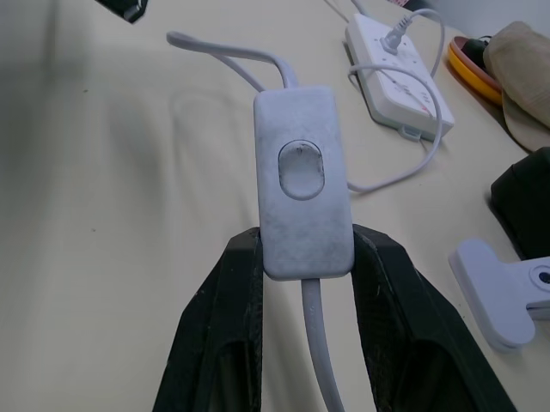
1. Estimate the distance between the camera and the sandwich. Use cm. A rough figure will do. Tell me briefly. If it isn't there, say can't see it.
can't see it
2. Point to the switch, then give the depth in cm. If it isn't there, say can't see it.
x=302, y=183, 9 cm
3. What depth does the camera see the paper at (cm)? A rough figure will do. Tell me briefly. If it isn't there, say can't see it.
can't see it
